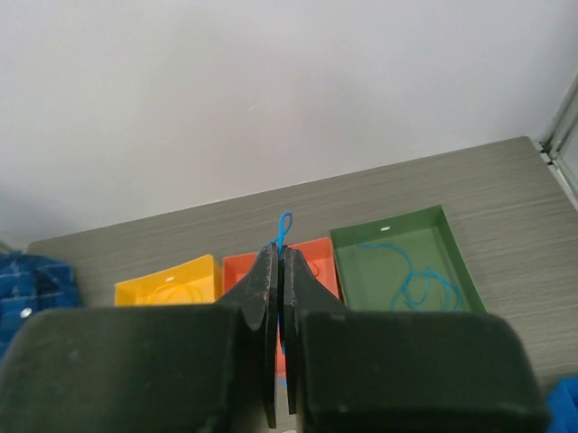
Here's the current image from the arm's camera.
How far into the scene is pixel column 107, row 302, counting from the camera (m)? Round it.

Roughly 0.68 m

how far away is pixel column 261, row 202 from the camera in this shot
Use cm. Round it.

Roughly 72 cm

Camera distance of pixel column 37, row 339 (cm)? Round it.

Roughly 3 cm

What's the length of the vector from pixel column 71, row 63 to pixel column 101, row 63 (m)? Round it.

Roughly 0.04 m

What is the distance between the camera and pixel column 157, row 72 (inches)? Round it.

Roughly 20 in

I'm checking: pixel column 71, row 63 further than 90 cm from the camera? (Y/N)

N

